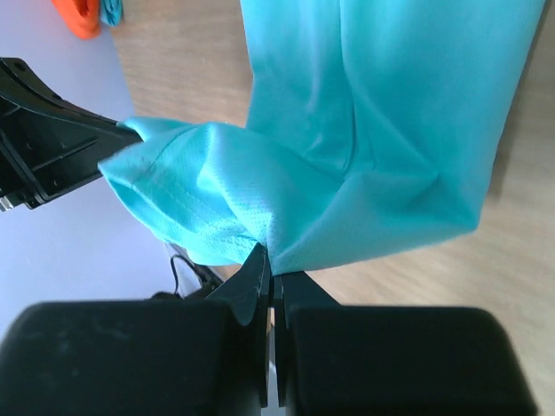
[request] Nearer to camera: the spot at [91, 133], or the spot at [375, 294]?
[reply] Closer: the spot at [91, 133]
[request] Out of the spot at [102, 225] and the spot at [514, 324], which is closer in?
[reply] That's the spot at [514, 324].
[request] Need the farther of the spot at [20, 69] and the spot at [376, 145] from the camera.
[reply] The spot at [20, 69] lies farther out.
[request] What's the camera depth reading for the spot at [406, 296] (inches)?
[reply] Its depth is about 11 in.
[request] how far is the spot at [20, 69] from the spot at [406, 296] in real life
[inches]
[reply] I'd say 13 in.
